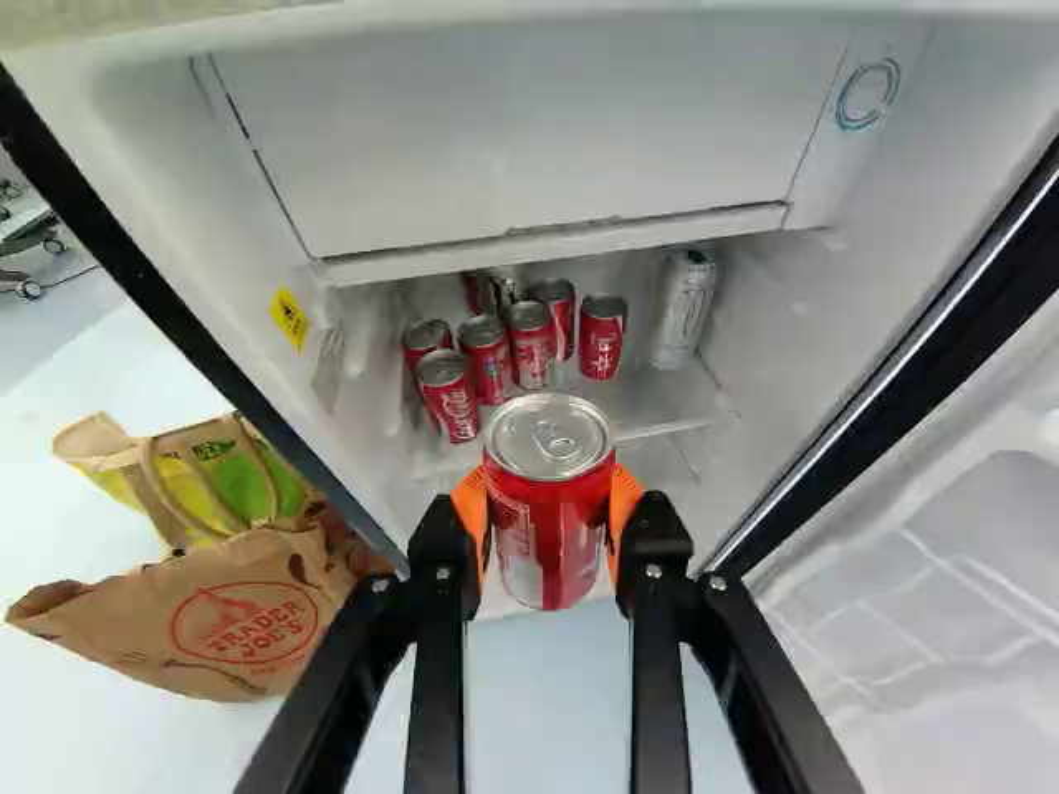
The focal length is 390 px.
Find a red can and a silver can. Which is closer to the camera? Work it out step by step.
Red can: pixel (541, 545), depth ≈ 16.0 cm
Silver can: pixel (685, 288), depth ≈ 43.7 cm
Compare the depths: 16.0 < 43.7
Closer: red can
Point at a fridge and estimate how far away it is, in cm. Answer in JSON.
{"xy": [288, 174], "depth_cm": 20.9}
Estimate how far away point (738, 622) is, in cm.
10.9
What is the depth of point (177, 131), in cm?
15.8
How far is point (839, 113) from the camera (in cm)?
24.1
